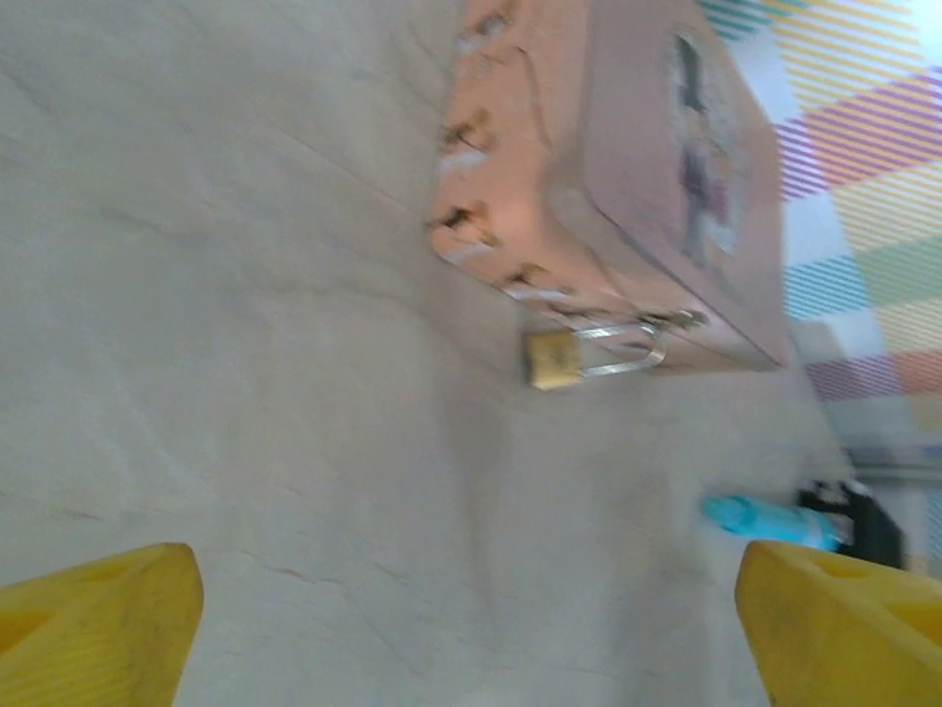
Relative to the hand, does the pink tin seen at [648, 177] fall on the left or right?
right
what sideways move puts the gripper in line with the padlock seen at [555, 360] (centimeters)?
right by 4.8
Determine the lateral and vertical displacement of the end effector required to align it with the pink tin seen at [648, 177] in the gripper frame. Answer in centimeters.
right by 8.1, up by 3.2
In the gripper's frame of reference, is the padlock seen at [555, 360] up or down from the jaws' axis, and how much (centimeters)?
down by 6.3
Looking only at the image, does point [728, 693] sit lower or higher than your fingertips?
lower
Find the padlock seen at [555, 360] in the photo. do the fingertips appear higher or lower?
lower
